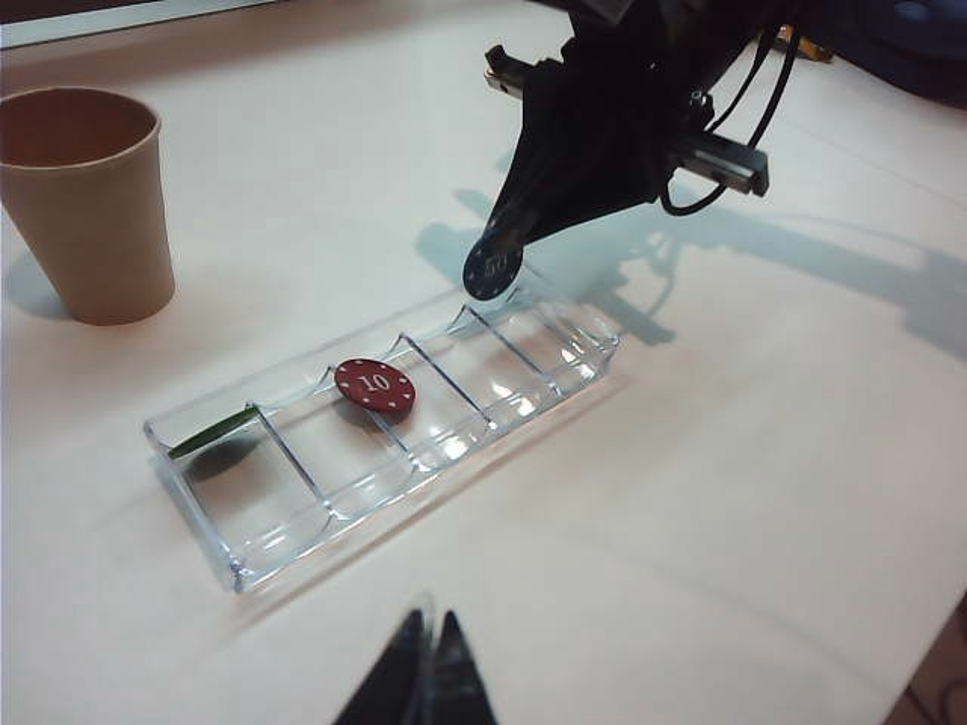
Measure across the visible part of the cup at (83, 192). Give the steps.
True size: about 11.0 cm
Opposite edges: (74, 87), (95, 324)
Size in pixels = sqrt((95 - 74)^2 + (324 - 87)^2) = 238 px
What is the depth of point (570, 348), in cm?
36.7
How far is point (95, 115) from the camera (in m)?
0.323
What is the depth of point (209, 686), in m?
0.232
